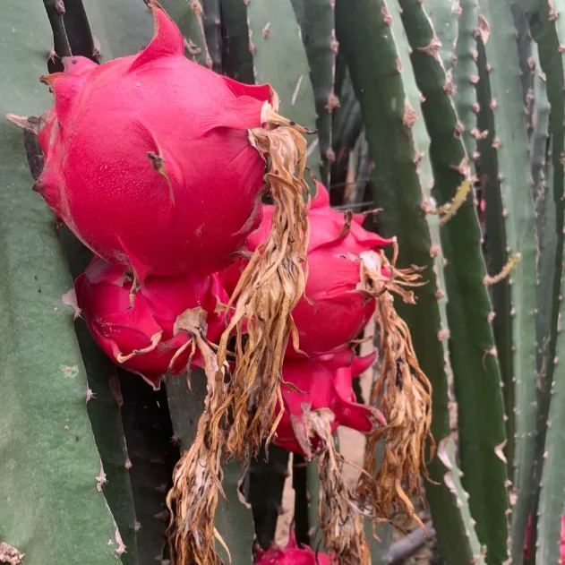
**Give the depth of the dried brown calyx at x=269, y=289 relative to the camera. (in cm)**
About 40.6cm.

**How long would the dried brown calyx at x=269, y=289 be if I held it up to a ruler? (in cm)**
Around 14.6cm long.

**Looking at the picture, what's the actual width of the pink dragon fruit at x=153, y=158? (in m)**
roughly 0.103m

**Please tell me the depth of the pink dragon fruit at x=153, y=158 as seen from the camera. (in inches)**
It's 15.3in away.

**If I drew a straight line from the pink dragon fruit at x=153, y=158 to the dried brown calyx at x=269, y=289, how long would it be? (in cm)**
7.3cm

